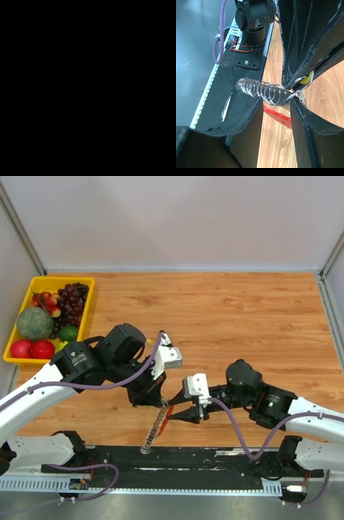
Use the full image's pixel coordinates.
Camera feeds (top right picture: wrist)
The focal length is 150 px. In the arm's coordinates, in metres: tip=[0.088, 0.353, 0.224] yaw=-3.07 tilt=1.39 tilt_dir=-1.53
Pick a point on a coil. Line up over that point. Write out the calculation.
Coil: at (261, 90)
Going straight down, the gripper lands at: (272, 101)
Error right in the picture ≈ -0.011 m
Error up in the picture ≈ 0.014 m
Picture right, in the arm's axes = (cos(yaw), sin(yaw)) = (cos(-3.07), sin(-3.07)) = (-0.997, -0.072)
Picture up, in the arm's axes = (-sin(yaw), cos(yaw)) = (0.072, -0.997)
Move = error right * picture right + error up * picture up = -0.011 * (-0.997, -0.072) + 0.014 * (0.072, -0.997) = (0.012, -0.013) m
Target = tip + move = (0.088, 0.353) + (0.012, -0.013) = (0.100, 0.340) m
Distance to move = sqrt(0.012^2 + (-0.013)^2) = 0.018 m
Lined up before the move (within 0.02 m)? 0.018 < 0.02, so yes
